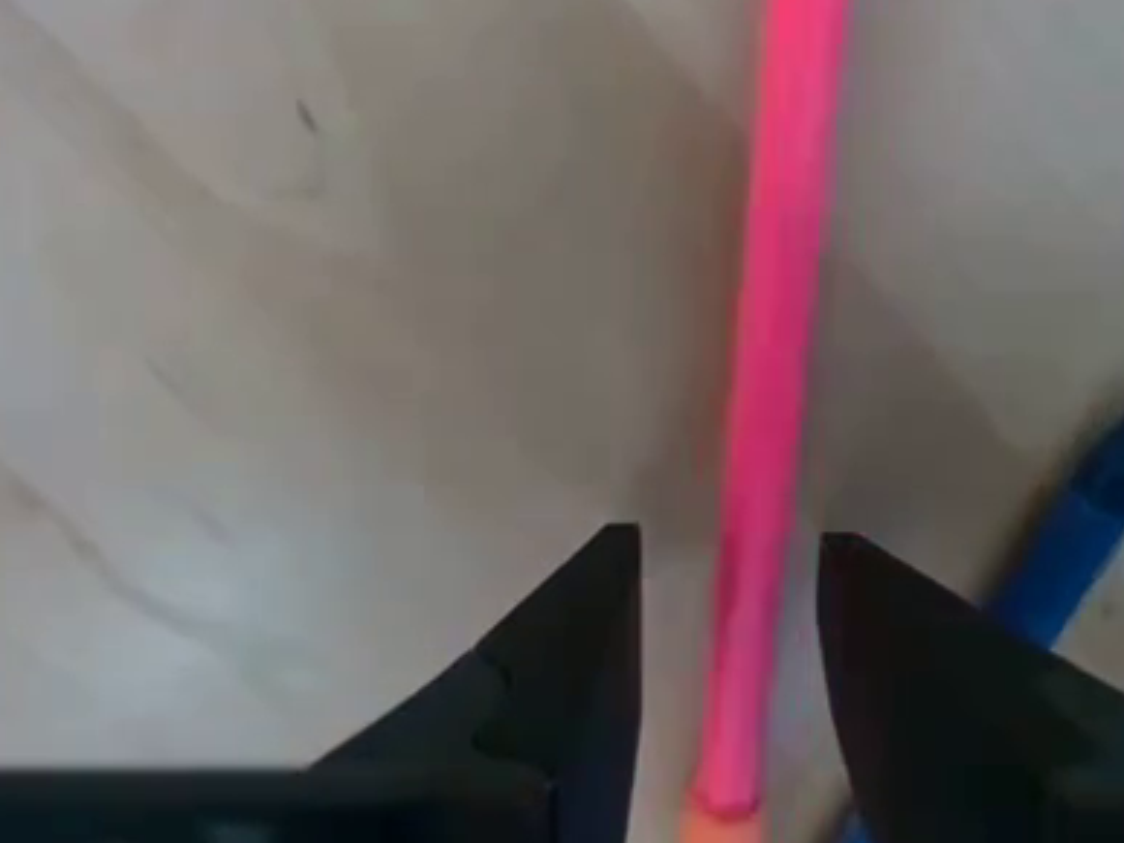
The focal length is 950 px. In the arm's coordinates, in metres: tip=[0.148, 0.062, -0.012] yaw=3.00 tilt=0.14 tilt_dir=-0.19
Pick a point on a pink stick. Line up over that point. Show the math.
Pink stick: pixel (765, 318)
Spot straight below the gripper: (747, 557)
Error right in the image ≈ 0.001 m
Error up in the image ≈ 0.029 m
Image right, in the arm's axes = (cos(yaw), sin(yaw)) = (cos(3.00), sin(3.00)) = (-0.990, 0.141)
Image up, in the arm's axes = (-sin(yaw), cos(yaw)) = (-0.141, -0.990)
Move = error right × image right + error up × image up = 0.001 × (-0.990, 0.141) + 0.029 × (-0.141, -0.990) = (-0.005, -0.029) m
Target = tip + move = (0.148, 0.062) + (-0.005, -0.029) = (0.143, 0.033) m
Length of the move = √((-0.005)² + (-0.029)²) = 0.029 m
Lined up before the move (within 0.02 m)? 0.029 ≥ 0.02, so no
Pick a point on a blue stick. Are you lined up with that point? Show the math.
Blue stick: pixel (1093, 510)
Spot straight below the gripper: (747, 557)
Error right in the image ≈ 0.038 m
Error up in the image ≈ 0.008 m
Image right, in the arm's axes = (cos(yaw), sin(yaw)) = (cos(3.00), sin(3.00)) = (-0.990, 0.141)
Image up, in the arm's axes = (-sin(yaw), cos(yaw)) = (-0.141, -0.990)
Move = error right × image right + error up × image up = 0.038 × (-0.990, 0.141) + 0.008 × (-0.141, -0.990) = (-0.039, -0.003) m
Target = tip + move = (0.148, 0.062) + (-0.039, -0.003) = (0.109, 0.059) m
Length of the move = √((-0.039)² + (-0.003)²) = 0.039 m
Lined up (within 0.02 m)? 0.039 ≥ 0.02, so no
